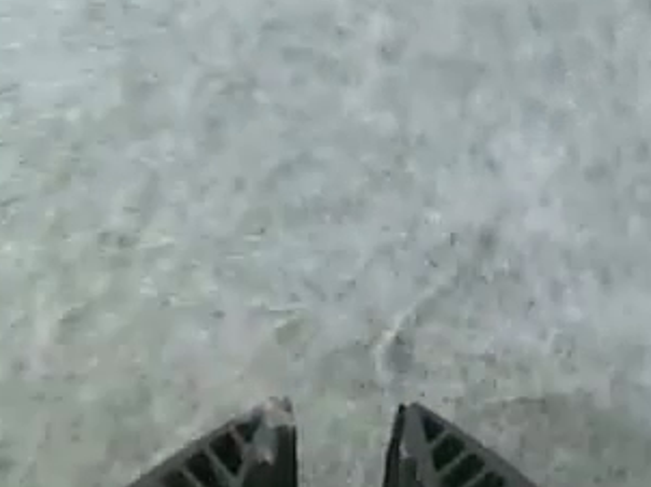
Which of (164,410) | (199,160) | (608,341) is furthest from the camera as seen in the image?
(199,160)

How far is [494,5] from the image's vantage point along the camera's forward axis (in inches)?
8.09

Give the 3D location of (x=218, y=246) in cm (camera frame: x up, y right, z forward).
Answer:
(-0.1, -2.1, 19.4)

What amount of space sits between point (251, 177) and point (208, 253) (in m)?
0.019

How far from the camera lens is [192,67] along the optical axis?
0.226 m

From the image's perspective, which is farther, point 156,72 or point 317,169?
point 156,72

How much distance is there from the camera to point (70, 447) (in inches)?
7.03

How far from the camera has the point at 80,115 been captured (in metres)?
0.229

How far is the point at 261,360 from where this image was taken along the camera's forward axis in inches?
6.90

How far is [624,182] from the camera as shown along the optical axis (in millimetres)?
171

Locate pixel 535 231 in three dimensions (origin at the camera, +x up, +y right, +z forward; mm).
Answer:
(2, 37, 171)

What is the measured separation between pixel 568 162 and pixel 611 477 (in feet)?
0.200

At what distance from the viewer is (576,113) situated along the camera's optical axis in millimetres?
183

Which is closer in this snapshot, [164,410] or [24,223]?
[164,410]

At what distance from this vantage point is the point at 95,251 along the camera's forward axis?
0.669 feet

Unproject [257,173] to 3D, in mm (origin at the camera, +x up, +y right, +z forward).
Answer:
(14, -14, 201)

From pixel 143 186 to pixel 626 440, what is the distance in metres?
0.114

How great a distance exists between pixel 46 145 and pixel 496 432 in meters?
0.129

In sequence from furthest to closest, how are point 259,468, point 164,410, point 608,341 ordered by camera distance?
point 164,410 > point 608,341 > point 259,468

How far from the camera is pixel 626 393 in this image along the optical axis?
0.149m

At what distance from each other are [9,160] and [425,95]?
9.8cm

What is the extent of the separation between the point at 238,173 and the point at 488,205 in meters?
0.055

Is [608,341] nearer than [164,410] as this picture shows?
Yes
